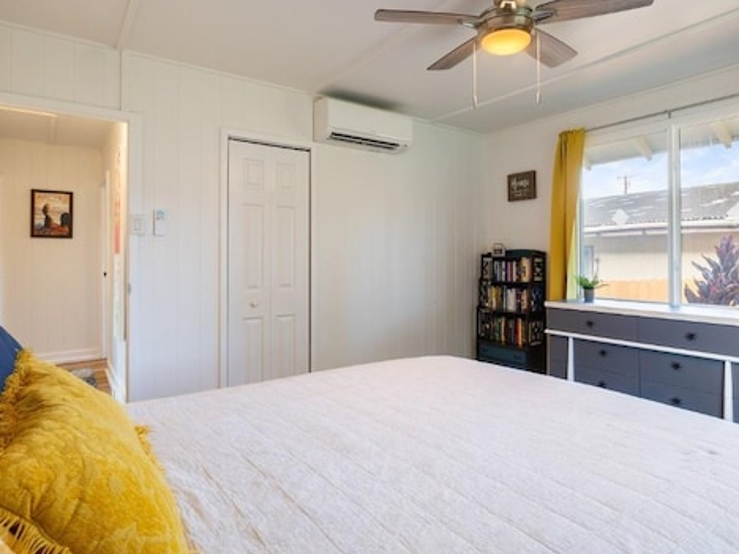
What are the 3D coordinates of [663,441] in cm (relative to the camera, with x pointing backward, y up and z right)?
(-123, -44, 80)

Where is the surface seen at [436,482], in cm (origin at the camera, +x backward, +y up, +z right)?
(-107, -46, 15)

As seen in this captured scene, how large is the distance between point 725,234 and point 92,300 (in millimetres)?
6181

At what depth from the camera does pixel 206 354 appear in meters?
3.30

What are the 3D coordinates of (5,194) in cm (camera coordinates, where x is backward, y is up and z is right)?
(-517, 88, -381)

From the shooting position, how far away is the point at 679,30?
2.41 m

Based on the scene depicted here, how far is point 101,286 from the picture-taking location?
5.56 meters

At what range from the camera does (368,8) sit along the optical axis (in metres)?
2.32

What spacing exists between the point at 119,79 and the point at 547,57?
251cm

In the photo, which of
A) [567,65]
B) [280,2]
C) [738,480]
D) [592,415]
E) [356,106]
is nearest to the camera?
[738,480]

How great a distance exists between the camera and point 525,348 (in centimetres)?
390

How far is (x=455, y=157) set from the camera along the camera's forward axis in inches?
175

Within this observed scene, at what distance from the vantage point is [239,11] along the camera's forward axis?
7.92 feet

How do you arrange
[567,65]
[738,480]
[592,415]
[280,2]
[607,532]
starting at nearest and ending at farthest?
1. [607,532]
2. [738,480]
3. [592,415]
4. [280,2]
5. [567,65]

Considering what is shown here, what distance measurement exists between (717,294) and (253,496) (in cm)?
333

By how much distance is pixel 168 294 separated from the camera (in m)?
3.15

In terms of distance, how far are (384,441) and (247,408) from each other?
0.55 m

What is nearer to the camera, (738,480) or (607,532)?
(607,532)

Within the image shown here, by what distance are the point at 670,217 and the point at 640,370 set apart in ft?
3.83

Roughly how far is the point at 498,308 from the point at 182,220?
2.69 metres

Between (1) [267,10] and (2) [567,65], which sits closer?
(1) [267,10]

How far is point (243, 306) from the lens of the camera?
344cm

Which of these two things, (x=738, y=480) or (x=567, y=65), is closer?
(x=738, y=480)
